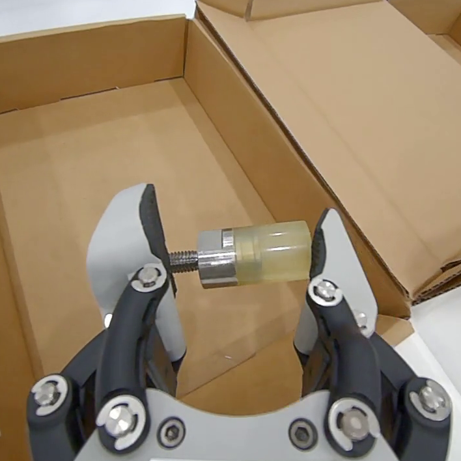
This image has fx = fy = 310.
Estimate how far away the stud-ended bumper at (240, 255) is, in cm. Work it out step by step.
Real span ~ 2.6 cm
Endpoints: (238, 227), (243, 285)
Apparent span = sqrt((243 - 238)**2 + (285 - 227)**2) = 58 px
Distance from the camera = focal length * real span / apparent span = 310 * 2.6 / 58 = 13.9 cm
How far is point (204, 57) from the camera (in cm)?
29.3
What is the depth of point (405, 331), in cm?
17.3
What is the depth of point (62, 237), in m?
0.232
